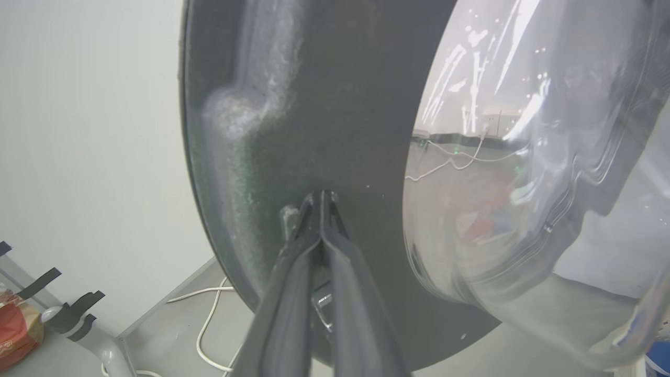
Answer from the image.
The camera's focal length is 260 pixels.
Query: Tell me the distance from the viewpoint to the point at <166, 333>. Answer in inches.
Result: Somewhere near 28.6 inches.
Query: Tell me the distance from the viewpoint to the point at <136, 289>. Answer in inches.
Result: Somewhere near 26.9 inches.
Query: Tell me the distance from the viewpoint to the point at <210, 287>. Answer in inches.
Result: Somewhere near 33.3 inches.
Query: Tell me the distance from the viewpoint to the point at <224, 290>. Answer in inches.
Result: Somewhere near 31.9 inches.
